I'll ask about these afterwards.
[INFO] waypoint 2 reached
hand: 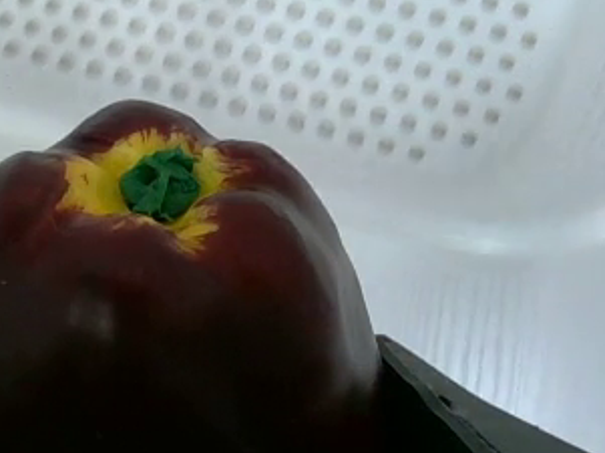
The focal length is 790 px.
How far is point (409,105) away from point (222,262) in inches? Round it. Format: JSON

{"value_in": 9}

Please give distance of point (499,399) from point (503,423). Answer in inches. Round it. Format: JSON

{"value_in": 9}

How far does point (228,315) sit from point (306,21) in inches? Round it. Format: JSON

{"value_in": 10}

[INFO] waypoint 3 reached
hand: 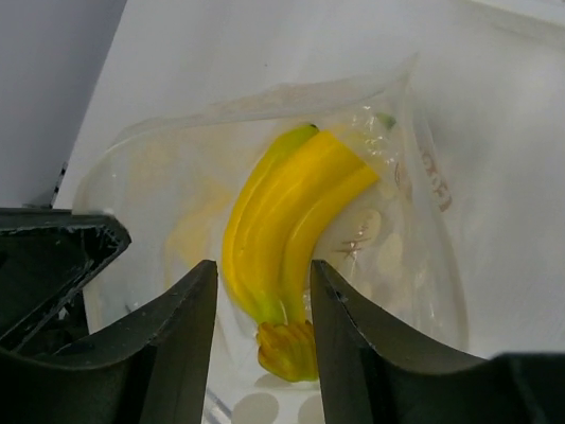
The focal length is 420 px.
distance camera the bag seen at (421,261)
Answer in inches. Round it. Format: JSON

{"value_in": 12}

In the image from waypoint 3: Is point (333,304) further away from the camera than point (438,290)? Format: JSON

{"value": false}

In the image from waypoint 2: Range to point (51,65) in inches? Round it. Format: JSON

{"value_in": 12}

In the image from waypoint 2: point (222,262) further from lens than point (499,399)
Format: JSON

{"value": false}

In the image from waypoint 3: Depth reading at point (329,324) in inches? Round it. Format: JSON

{"value_in": 4}

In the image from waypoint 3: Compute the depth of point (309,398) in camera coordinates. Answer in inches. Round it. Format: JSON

{"value_in": 13}

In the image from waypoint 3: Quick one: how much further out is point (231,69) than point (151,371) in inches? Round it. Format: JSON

{"value_in": 14}

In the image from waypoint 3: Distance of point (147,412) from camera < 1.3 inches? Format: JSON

{"value": false}

